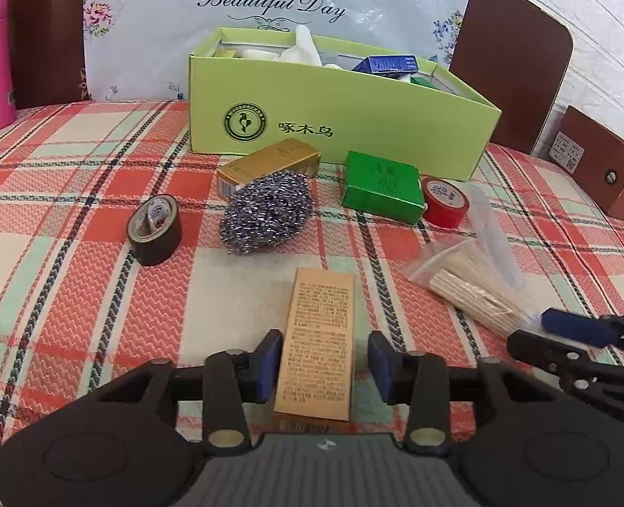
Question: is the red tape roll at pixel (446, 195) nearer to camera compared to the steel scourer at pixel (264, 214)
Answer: No.

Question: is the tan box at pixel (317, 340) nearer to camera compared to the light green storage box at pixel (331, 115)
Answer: Yes.

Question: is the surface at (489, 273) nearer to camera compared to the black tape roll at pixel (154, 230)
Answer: No.

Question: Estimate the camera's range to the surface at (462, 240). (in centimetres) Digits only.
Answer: 25.1

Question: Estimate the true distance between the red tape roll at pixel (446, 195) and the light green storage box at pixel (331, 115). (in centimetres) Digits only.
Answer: 11.5

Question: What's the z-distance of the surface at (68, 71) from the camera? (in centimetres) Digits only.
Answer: 31.9

